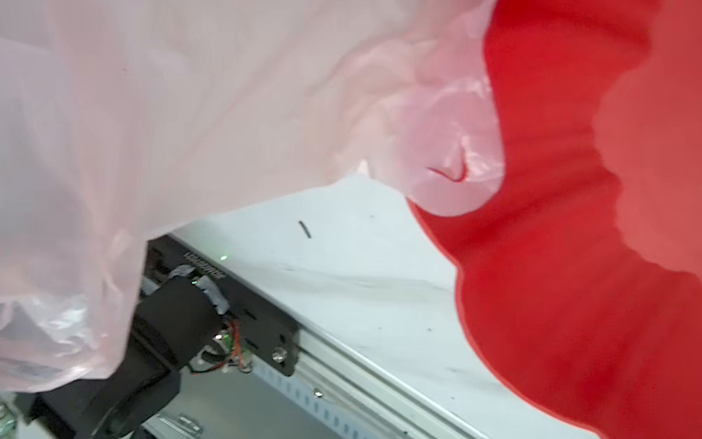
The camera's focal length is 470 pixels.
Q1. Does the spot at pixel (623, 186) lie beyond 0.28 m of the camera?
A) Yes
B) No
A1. B

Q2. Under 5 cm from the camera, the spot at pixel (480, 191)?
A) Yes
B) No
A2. B

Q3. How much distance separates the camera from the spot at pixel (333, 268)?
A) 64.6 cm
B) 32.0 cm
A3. B

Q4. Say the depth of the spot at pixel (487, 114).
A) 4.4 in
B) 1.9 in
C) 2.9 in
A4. A

